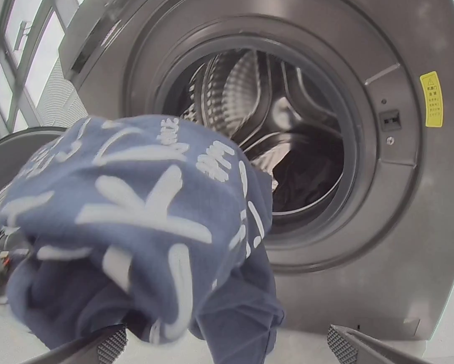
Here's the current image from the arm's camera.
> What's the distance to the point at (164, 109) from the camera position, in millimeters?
That's 334 millimeters.
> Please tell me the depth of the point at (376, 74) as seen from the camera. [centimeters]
19 centimeters from the camera.
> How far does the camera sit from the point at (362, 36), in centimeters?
Depth: 18 centimeters.
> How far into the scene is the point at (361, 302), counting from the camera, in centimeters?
It's roughly 31 centimeters from the lens.
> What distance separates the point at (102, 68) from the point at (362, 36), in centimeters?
About 40 centimeters.
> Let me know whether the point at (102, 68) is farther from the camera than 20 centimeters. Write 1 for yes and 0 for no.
1
